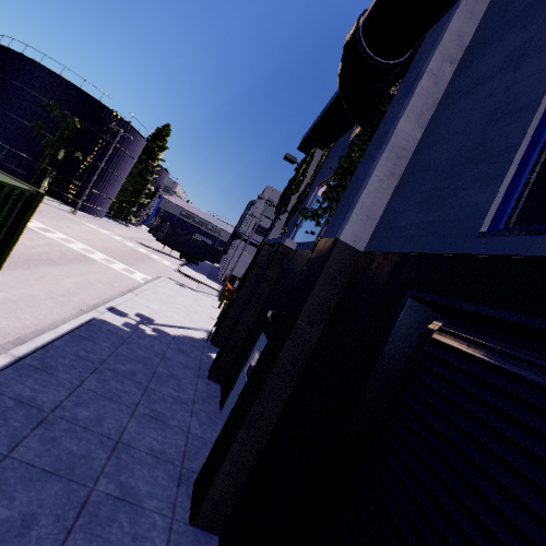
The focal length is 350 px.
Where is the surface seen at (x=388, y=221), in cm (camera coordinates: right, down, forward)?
(179, -81, 528)

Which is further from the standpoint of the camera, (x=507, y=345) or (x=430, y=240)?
(x=430, y=240)

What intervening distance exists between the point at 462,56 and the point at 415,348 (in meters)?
5.22

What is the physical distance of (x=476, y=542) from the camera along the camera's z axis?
2.30 meters

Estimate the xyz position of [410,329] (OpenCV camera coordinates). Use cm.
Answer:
(145, 58, 368)

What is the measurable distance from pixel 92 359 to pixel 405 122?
877 cm

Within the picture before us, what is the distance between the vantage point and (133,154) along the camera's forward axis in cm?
4623

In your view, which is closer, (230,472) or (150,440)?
(230,472)

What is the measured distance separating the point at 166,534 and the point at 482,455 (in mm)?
4679

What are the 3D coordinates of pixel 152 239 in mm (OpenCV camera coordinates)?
(-19942, -5747, 58639)

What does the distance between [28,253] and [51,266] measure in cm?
125

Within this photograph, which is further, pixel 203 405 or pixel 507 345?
pixel 203 405

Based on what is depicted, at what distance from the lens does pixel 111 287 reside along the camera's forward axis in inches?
683

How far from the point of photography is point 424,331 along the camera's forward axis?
3.70m

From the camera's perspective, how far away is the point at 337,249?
18.4 ft

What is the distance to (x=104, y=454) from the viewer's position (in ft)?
20.0

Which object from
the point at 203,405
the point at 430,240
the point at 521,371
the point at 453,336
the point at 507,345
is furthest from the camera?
the point at 203,405

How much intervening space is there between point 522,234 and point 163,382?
915 centimetres

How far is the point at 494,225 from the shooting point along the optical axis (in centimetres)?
314

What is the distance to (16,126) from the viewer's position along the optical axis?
1429 inches

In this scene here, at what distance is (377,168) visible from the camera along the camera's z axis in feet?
18.4

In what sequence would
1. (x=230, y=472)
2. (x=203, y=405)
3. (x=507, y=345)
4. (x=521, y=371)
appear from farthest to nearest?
(x=203, y=405) → (x=230, y=472) → (x=507, y=345) → (x=521, y=371)

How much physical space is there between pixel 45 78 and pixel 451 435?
47255 mm
